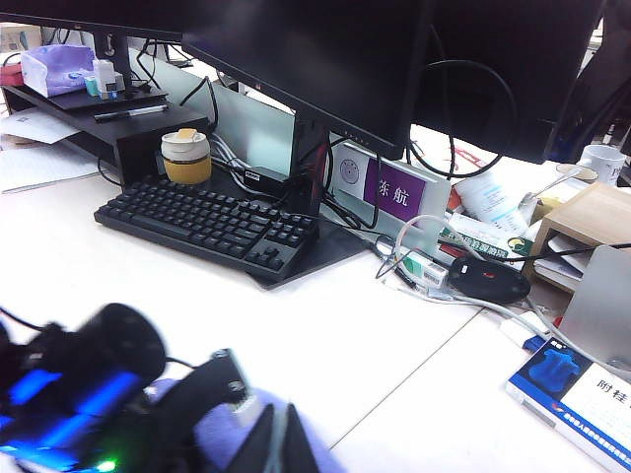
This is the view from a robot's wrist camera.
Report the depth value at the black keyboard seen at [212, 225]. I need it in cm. Around 72 centimetres.
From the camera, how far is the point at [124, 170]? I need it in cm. Around 82 centimetres.
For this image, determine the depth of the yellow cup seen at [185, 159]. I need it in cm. Around 80 centimetres.
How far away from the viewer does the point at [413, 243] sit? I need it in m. Around 0.72 metres.
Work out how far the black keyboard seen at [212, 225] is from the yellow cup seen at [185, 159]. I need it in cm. Around 16 centimetres.
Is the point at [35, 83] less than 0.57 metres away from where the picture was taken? No.
